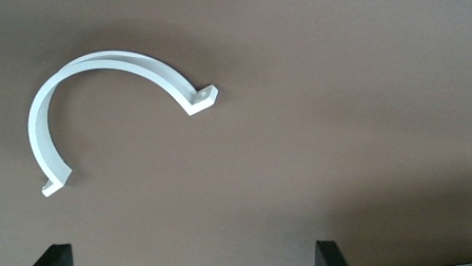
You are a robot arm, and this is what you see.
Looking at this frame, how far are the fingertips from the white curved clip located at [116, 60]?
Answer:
208 mm.
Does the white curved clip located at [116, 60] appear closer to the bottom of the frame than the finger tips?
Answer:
No.
